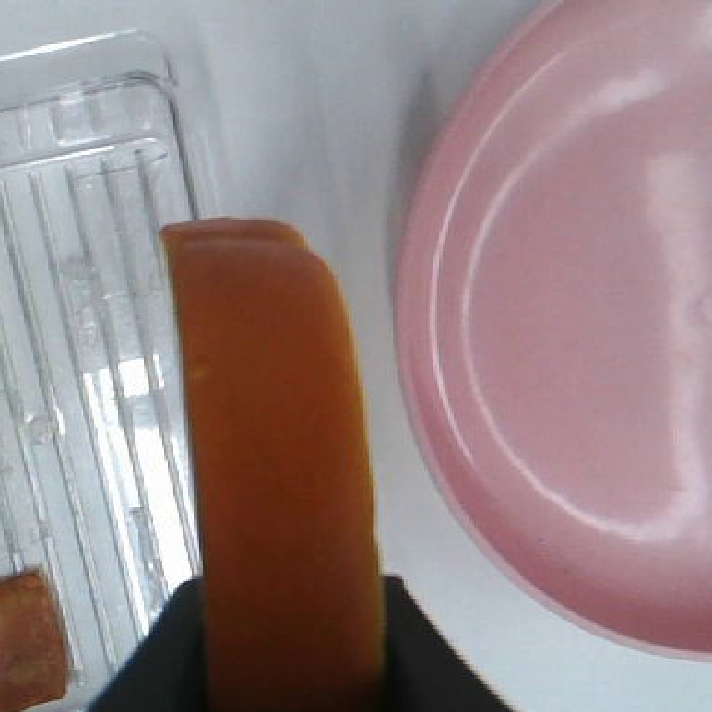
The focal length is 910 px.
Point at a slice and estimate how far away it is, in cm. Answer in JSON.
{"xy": [273, 395], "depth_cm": 8.9}
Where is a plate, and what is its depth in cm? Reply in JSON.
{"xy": [635, 281], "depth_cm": 28.3}
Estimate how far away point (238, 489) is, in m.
0.09
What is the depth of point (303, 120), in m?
0.28
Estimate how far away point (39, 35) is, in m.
0.27
